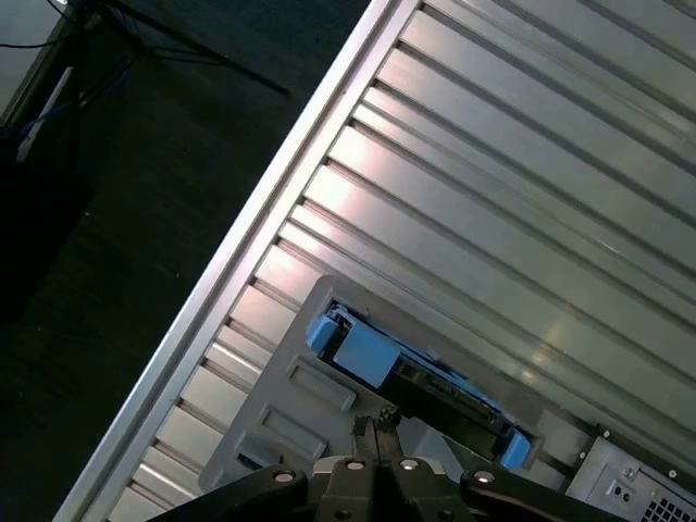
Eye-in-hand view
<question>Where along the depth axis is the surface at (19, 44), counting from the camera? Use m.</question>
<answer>1.041 meters</answer>
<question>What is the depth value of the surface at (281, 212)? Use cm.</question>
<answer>36.5 centimeters</answer>
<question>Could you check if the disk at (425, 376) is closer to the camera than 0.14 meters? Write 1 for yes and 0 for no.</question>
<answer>0</answer>
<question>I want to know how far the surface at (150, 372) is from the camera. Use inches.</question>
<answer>14.1 inches</answer>
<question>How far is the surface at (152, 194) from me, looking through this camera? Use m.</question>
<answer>1.183 meters</answer>
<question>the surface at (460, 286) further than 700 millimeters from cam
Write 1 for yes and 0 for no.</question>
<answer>0</answer>
